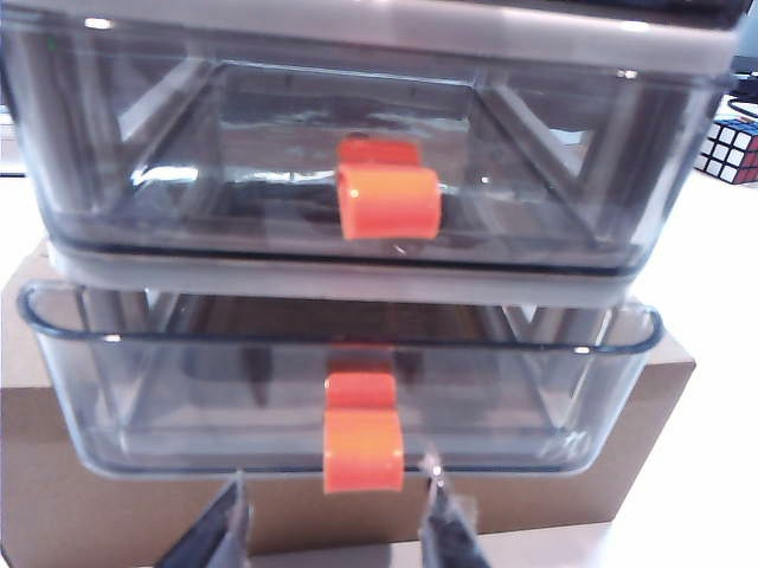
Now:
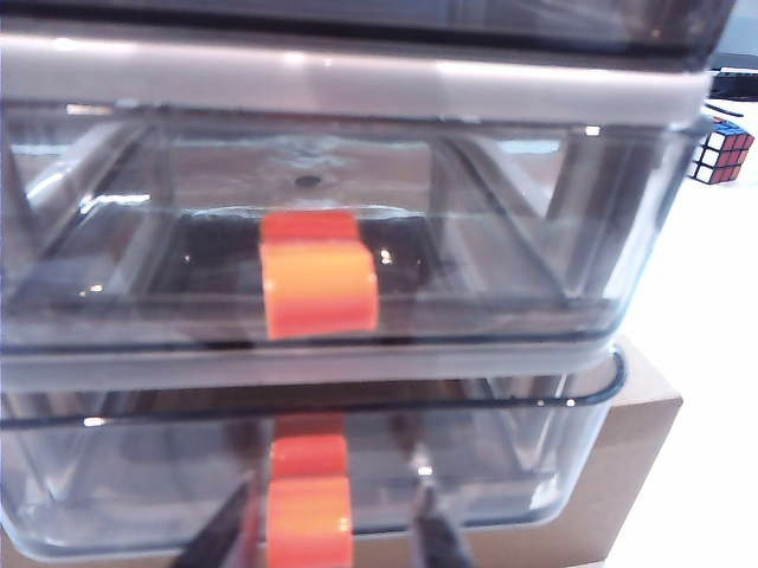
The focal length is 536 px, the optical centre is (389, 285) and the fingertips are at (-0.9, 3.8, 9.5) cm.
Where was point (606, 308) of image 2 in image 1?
[633, 251]
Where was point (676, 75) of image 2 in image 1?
[707, 31]
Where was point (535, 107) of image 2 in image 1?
[579, 51]
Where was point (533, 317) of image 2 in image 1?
[567, 253]
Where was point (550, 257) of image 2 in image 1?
[581, 209]
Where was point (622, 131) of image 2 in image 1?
[658, 76]
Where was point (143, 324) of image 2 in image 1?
[221, 233]
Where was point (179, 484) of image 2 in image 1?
[237, 407]
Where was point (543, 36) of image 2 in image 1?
out of view
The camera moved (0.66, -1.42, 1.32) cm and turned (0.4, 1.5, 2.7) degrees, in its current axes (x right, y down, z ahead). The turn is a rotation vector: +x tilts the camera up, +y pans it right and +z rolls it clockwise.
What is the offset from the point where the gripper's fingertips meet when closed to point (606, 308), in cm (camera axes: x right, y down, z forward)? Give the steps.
Same point in image 1: (633, 251)
Lens distortion: small
Corrected for the turn = (633, 251) rotated by (-0.4, -1.5, -2.7) degrees = (614, 244)
Parallax in y = 244 - 308 = -64 px
Pixels from centre = 244 - 285 = -41 px
Depth = (focal length × move down - pixels from centre × move ahead) / parallax = (536 × (-1.42) - (-41) × 1.32) / (-64) = (-761.12 - (-54.12)) / (-64) = -707 / (-64) = 11.0 cm
Right of the camera = (x - centre x) × depth / focal length = (606 - 389) × 11.0 / 536 = 4.5 cm
Down from the camera = (y - centre y) × depth / focal length = (308 - 285) × 11.0 / 536 = 0.5 cm
From the fingertips = (right, down, depth) - fingertips = (4.5, 0.5, 11.0) - (-0.9, 3.8, 9.5) = (5.4, -3.3, 1.5) cm
Between the fingers? no
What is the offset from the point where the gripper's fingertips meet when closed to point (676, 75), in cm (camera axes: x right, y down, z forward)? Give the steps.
Same point in image 1: (707, 31)
Lens distortion: small
Corrected for the turn = (707, 31) rotated by (-0.4, -1.5, -2.7) degrees = (675, 25)
Parallax in y = 25 - 75 = -50 px
Pixels from centre = 25 - 285 = -260 px
Depth = (focal length × move down - pixels from centre × move ahead) / parallax = (536 × (-1.42) - (-260) × 1.32) / (-50) = (-761.12 - (-343.2)) / (-50) = -417.92 / (-50) = 8.4 cm
Right of the camera = (x - centre x) × depth / focal length = (676 - 389) × 8.4 / 536 = 4.5 cm
Down from the camera = (y - centre y) × depth / focal length = (75 - 285) × 8.4 / 536 = -3.3 cm
From the fingertips = (right, down, depth) - fingertips = (4.5, -3.3, 8.4) - (-0.9, 3.8, 9.5) = (5.4, -7.1, -1.1) cm
Between the fingers? no
